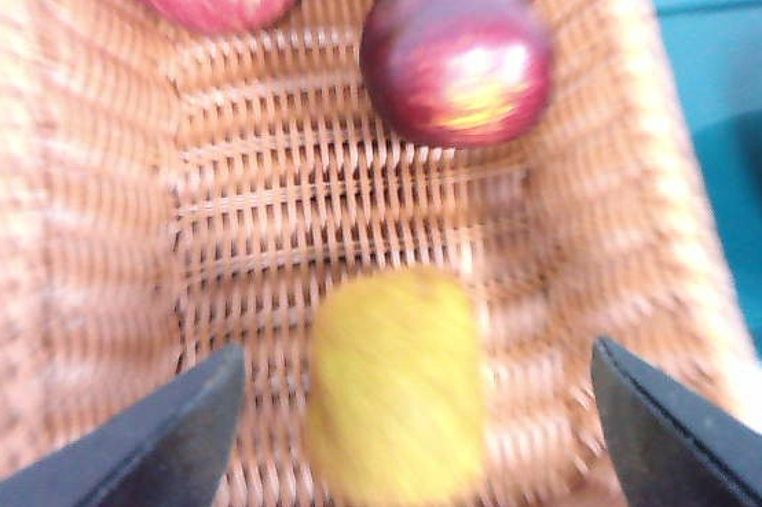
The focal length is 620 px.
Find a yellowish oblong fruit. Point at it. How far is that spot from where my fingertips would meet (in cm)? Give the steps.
Where the fingertips would meet: at (425, 358), depth ≈ 12.3 cm
Yellowish oblong fruit: at (395, 392), depth ≈ 16.6 cm
Forward = object depth − fingertip depth = 16.6 − 12.3 = 4.3 cm
Right of the fingertips ≈ -0.8 cm
Down from the fingertips ≈ 1.9 cm
Total distance = √(forward² + right² + down²) = √(4.3² + (-0.8)² + 1.9²) = 4.8 cm
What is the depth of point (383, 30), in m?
0.199
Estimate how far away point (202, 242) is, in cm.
22.0
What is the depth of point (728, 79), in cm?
27.0
